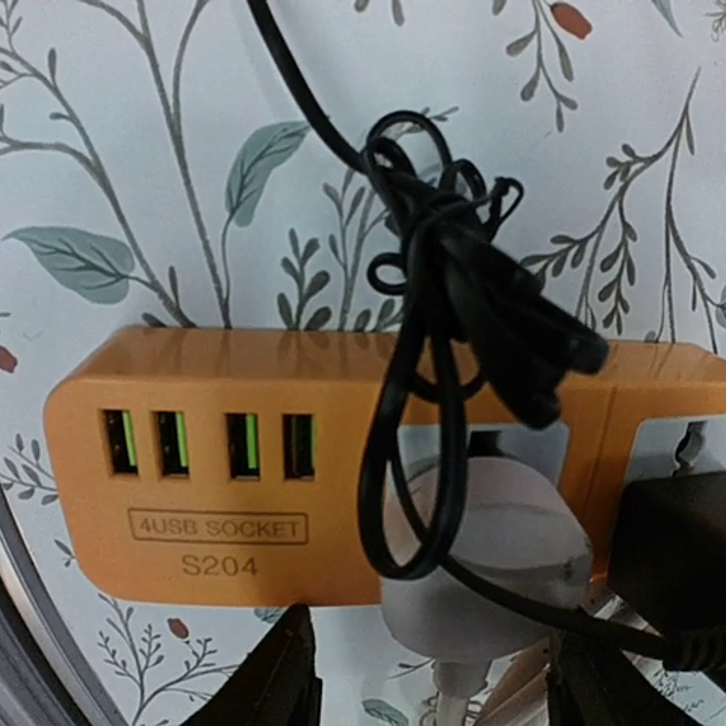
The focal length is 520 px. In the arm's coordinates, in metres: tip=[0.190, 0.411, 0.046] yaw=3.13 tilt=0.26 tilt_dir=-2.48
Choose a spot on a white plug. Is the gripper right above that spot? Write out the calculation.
White plug: pixel (521, 540)
Spot straight below the gripper: (430, 626)
Gap right in the image: about 0.011 m
Gap up in the image: about 0.029 m
Image right, in the arm's axes = (cos(yaw), sin(yaw)) = (cos(3.13), sin(3.13)) = (-1.000, 0.012)
Image up, in the arm's axes = (-sin(yaw), cos(yaw)) = (-0.012, -1.000)
Move = gap right * image right + gap up * image up = 0.011 * (-1.000, 0.012) + 0.029 * (-0.012, -1.000) = (-0.011, -0.029) m
Target = tip + move = (0.190, 0.411) + (-0.011, -0.029) = (0.179, 0.382) m
Length of the move = sqrt((-0.011)^2 + (-0.029)^2) = 0.031 m
Lined up (within 0.02 m)? 0.031 >= 0.02, so no
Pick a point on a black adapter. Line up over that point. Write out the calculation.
Black adapter: pixel (713, 551)
Spot straight below the gripper: (430, 626)
Gap right in the image: about 0.043 m
Gap up in the image: about 0.024 m
Image right, in the arm's axes = (cos(yaw), sin(yaw)) = (cos(3.13), sin(3.13)) = (-1.000, 0.012)
Image up, in the arm's axes = (-sin(yaw), cos(yaw)) = (-0.012, -1.000)
Move = gap right * image right + gap up * image up = 0.043 * (-1.000, 0.012) + 0.024 * (-0.012, -1.000) = (-0.043, -0.023) m
Target = tip + move = (0.190, 0.411) + (-0.043, -0.023) = (0.147, 0.388) m
Length of the move = sqrt((-0.043)^2 + (-0.023)^2) = 0.049 m
Lined up before moving (within 0.02 m)? 0.049 >= 0.02, so no
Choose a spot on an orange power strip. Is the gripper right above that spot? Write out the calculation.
Orange power strip: pixel (204, 446)
Spot straight below the gripper: (430, 626)
Gap right in the image: about -0.036 m
Gap up in the image: about 0.041 m
Image right, in the arm's axes = (cos(yaw), sin(yaw)) = (cos(3.13), sin(3.13)) = (-1.000, 0.012)
Image up, in the arm's axes = (-sin(yaw), cos(yaw)) = (-0.012, -1.000)
Move = gap right * image right + gap up * image up = -0.036 * (-1.000, 0.012) + 0.041 * (-0.012, -1.000) = (0.036, -0.041) m
Target = tip + move = (0.190, 0.411) + (0.036, -0.041) = (0.226, 0.370) m
Length of the move = sqrt(0.036^2 + (-0.041)^2) = 0.055 m
Lined up (within 0.02 m)? 0.055 >= 0.02, so no
